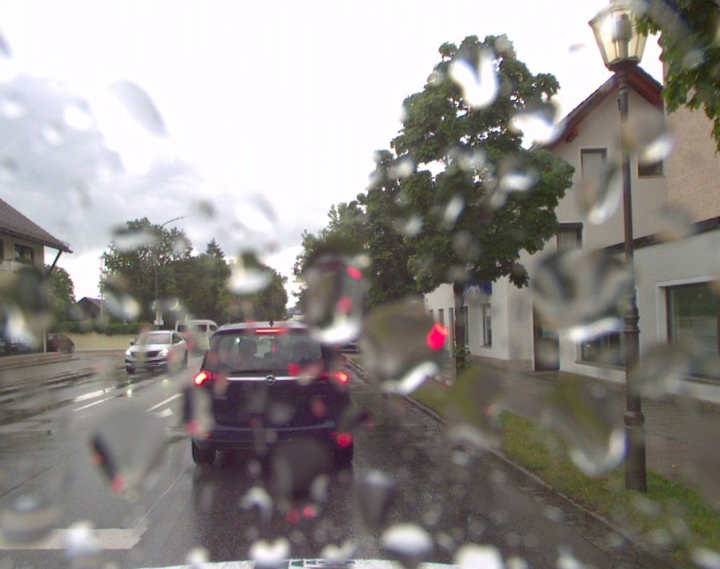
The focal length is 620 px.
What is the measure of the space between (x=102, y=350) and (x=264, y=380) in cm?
4215

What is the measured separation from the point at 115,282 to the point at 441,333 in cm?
2936

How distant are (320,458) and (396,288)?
1769 cm

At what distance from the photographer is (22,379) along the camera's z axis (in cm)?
2003

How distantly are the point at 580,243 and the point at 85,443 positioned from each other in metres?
17.3

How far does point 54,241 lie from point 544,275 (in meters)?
25.2

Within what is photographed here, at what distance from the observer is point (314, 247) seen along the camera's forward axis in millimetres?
50640

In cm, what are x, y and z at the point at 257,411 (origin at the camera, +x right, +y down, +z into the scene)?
(-108, 130, 624)

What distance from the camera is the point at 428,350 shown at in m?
36.4

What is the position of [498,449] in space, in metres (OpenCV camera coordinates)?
(1.59, 1.93, 7.45)

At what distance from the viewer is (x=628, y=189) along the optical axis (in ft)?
18.8

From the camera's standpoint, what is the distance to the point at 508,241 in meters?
11.4

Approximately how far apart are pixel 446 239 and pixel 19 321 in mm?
29330

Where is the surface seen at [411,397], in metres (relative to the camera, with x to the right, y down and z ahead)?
(1.00, 2.32, 12.87)

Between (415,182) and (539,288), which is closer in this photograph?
(415,182)

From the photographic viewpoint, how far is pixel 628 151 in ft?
18.6

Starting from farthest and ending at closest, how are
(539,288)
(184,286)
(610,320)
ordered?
(184,286), (539,288), (610,320)

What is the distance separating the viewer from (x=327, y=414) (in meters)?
6.32

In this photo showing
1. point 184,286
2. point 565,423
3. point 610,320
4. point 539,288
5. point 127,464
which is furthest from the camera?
point 184,286

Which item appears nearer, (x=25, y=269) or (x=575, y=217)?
(x=575, y=217)

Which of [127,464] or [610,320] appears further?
[610,320]

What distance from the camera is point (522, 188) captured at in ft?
36.6

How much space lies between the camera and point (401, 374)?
20089 mm
